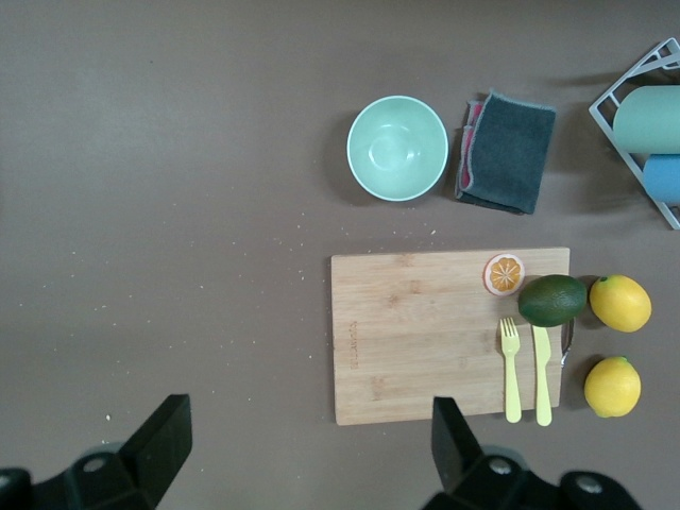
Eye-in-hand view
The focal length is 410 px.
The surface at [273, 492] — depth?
0.59 metres.
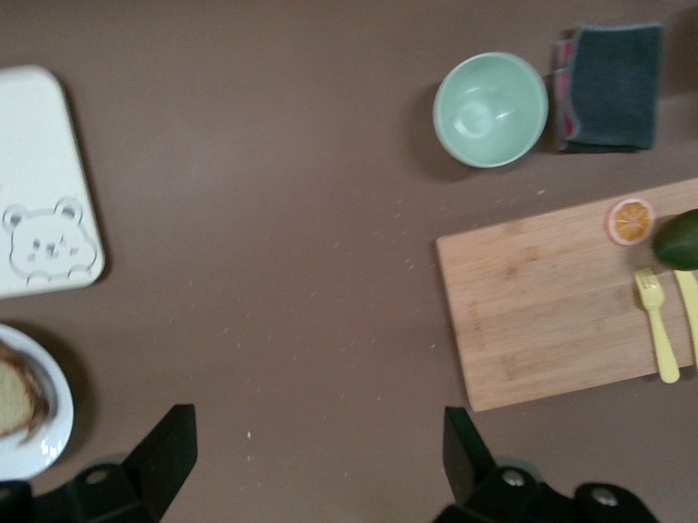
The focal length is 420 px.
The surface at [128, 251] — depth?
0.55 metres.
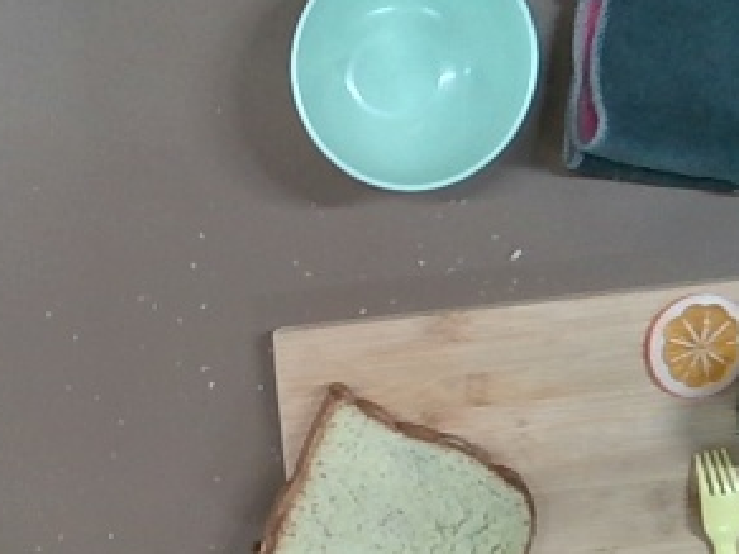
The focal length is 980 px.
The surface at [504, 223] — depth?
0.57 metres.
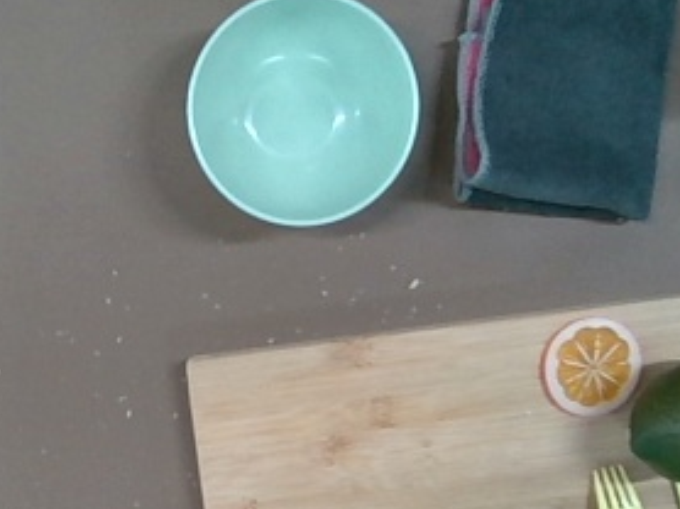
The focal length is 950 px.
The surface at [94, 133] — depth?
0.54 metres.
